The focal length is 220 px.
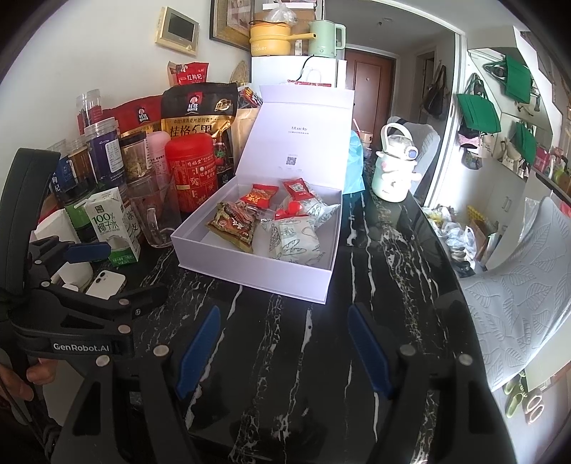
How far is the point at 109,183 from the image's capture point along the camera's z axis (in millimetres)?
265

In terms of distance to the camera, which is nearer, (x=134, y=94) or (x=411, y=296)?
(x=411, y=296)

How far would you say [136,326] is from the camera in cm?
22.8

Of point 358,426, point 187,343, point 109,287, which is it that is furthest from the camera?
point 109,287

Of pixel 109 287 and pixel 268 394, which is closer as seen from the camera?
pixel 268 394

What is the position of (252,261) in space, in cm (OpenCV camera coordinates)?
(-3.6, 1.7, 26.0)

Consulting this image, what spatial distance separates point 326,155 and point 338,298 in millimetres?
287

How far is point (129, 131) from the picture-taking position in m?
0.386

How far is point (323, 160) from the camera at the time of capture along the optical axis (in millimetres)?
413

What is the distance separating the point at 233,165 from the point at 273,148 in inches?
4.45

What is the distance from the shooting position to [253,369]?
20.6 centimetres

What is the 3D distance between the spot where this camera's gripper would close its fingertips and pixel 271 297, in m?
0.156

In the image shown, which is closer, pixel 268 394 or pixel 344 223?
pixel 268 394

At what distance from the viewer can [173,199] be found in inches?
12.44

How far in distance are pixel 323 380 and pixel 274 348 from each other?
65mm

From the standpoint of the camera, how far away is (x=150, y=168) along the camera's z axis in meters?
0.336

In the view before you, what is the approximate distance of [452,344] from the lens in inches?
8.31

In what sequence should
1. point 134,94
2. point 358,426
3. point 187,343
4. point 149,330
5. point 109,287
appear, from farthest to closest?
point 134,94 > point 109,287 > point 149,330 > point 358,426 > point 187,343

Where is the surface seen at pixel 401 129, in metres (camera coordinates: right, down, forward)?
(0.293, -0.291, 0.430)

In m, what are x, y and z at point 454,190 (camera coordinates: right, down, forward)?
(1.762, -0.580, 1.686)

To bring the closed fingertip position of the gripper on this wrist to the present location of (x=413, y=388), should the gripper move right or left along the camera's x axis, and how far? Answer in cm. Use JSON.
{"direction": "right", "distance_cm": 4.2}

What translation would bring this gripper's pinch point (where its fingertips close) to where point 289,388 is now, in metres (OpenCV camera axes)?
(0.006, 0.107, 0.061)

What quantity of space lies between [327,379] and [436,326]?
0.175m

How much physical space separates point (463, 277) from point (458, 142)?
1.201m

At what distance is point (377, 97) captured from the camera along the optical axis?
9.921ft

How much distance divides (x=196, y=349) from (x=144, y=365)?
25mm

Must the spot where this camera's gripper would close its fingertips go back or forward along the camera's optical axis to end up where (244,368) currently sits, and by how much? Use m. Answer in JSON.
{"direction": "forward", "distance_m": 0.076}
